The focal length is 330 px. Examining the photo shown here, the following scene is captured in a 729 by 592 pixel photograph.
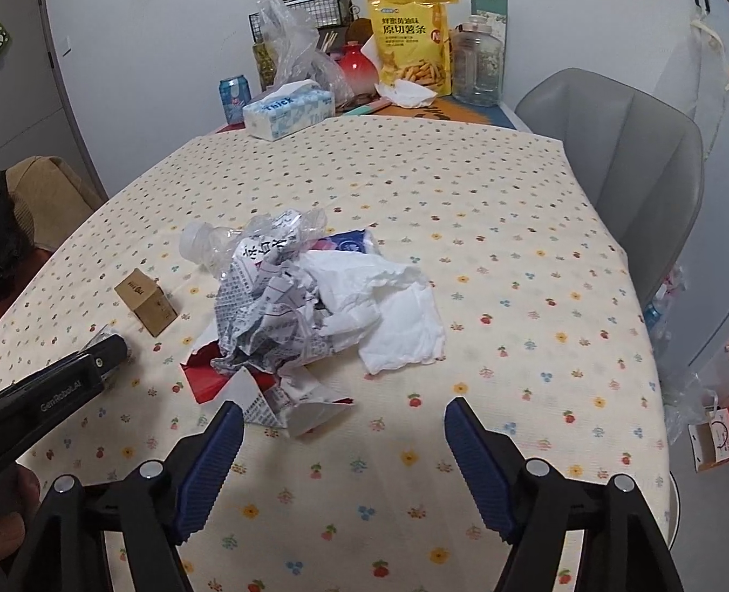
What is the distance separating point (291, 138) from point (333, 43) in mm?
442

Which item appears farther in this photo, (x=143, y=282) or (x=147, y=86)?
(x=147, y=86)

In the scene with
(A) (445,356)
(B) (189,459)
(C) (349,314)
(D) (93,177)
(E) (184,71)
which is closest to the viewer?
(B) (189,459)

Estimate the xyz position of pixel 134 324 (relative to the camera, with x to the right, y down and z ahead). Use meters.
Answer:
(-0.182, 0.020, 0.217)

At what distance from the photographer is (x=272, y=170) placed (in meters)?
0.39

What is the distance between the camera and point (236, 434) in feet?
0.31

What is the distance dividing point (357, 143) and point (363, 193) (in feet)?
0.54

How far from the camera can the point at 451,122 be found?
0.49 meters

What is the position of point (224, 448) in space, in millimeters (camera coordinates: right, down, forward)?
(-40, 44, 83)

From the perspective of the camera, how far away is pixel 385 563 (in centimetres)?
10.9

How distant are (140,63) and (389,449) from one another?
1535 mm

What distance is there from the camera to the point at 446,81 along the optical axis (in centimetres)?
68.0

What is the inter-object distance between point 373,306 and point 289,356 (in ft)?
0.17

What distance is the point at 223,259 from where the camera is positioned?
220mm

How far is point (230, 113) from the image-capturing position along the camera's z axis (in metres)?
0.61

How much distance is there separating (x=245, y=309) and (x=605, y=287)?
0.26 meters

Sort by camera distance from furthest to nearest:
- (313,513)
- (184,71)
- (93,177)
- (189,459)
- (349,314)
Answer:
(93,177) > (184,71) > (349,314) > (313,513) > (189,459)

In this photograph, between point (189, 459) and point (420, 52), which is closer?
point (189, 459)

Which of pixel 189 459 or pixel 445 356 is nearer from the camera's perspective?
pixel 189 459

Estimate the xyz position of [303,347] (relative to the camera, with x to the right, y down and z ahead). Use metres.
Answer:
(-0.028, 0.024, 0.150)

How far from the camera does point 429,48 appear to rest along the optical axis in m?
0.61

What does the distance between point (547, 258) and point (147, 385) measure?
31.3cm

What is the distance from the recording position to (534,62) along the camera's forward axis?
0.69m
